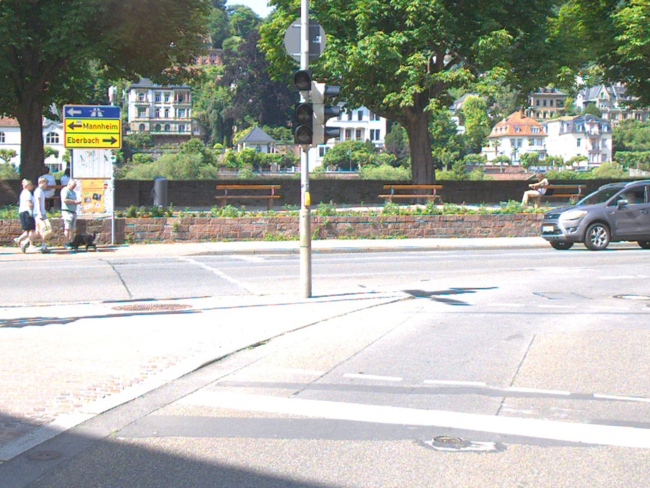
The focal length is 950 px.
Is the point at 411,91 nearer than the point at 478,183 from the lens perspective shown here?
Yes

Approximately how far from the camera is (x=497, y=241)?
27023 mm

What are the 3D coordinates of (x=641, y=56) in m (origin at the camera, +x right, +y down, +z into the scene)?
(11.69, -6.60, 35.18)

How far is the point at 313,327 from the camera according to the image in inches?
433

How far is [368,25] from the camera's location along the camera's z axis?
32.7 meters

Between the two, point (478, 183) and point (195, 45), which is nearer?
point (195, 45)

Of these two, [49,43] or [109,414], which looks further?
[49,43]

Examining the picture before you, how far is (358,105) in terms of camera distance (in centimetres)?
3380

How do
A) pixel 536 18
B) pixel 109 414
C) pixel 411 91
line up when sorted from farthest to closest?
pixel 536 18
pixel 411 91
pixel 109 414

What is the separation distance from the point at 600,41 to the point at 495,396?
106ft

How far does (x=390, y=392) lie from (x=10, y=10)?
22.2 metres

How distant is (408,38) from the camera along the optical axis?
1304 inches

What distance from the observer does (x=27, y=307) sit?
42.2ft

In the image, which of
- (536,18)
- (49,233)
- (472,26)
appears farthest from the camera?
(472,26)

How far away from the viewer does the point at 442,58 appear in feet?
118

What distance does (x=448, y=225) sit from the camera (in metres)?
28.7

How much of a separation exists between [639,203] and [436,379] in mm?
17801

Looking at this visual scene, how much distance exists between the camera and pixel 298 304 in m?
12.8

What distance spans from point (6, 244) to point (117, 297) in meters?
11.9

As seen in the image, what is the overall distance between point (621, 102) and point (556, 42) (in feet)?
39.9

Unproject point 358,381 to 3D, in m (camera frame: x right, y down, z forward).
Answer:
(0.28, 1.10, 8.05)

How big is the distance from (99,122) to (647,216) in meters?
14.4

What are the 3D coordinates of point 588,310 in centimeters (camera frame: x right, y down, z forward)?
(359, 86, 1312)
